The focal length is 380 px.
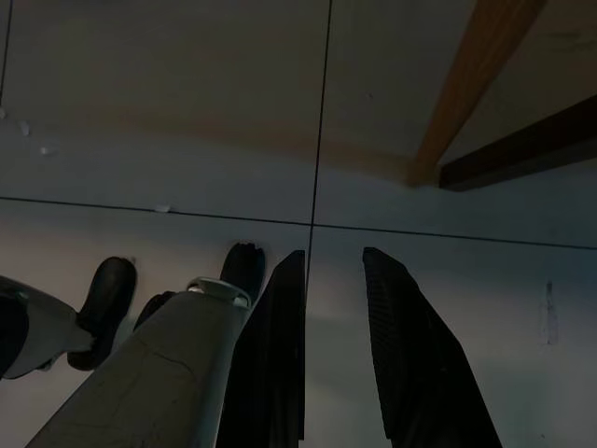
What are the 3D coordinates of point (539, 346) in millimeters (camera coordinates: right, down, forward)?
(421, 216, 649)

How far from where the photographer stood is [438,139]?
1.703 feet

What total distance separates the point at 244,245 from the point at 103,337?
10.95 inches

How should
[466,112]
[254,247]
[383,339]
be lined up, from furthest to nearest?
[254,247] > [466,112] > [383,339]

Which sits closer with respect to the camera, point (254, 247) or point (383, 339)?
point (383, 339)

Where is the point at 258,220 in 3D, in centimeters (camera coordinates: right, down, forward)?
(-6.8, -0.2, 66.1)

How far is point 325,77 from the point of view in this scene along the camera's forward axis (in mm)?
694

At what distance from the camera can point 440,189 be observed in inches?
26.50

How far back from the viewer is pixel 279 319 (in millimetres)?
74

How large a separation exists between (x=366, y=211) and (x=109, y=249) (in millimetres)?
452

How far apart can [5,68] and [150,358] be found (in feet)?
2.613

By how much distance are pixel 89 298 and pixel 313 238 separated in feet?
1.291

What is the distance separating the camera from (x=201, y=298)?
10.11 inches

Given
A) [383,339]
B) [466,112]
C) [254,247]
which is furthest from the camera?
[254,247]

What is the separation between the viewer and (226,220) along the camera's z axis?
2.166ft

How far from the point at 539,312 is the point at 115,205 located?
77.1cm

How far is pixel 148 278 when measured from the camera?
25.34 inches

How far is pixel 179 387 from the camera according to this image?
144 mm

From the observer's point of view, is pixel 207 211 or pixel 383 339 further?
pixel 207 211

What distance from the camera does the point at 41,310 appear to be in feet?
1.403

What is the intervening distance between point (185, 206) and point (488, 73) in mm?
500

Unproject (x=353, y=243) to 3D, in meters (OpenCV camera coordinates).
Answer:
(0.097, 0.037, 0.658)

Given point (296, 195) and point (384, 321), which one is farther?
point (296, 195)
